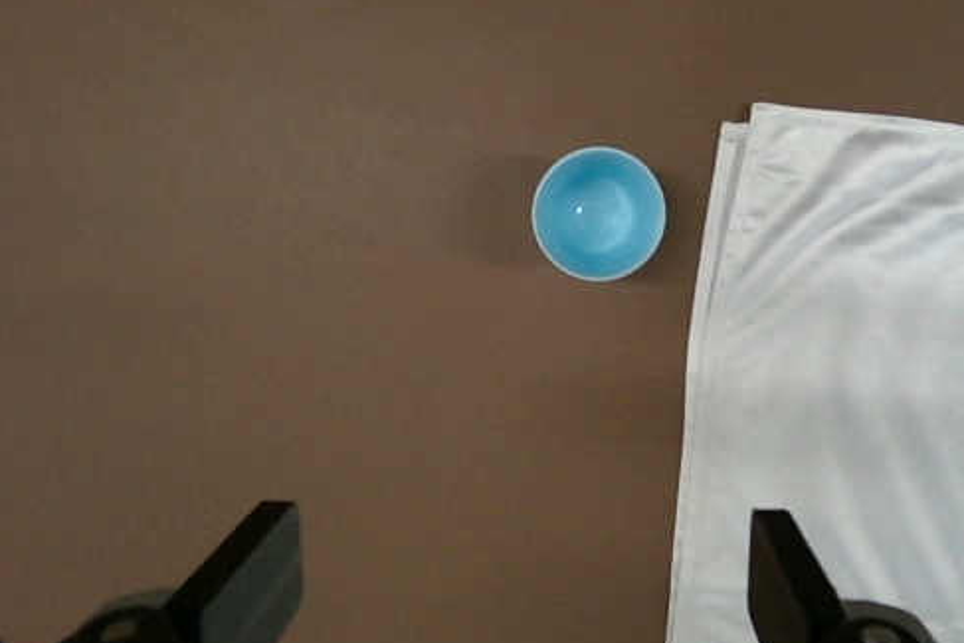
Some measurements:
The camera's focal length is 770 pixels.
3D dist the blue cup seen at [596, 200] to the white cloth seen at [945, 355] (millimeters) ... 262
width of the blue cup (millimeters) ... 85
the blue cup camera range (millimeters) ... 518
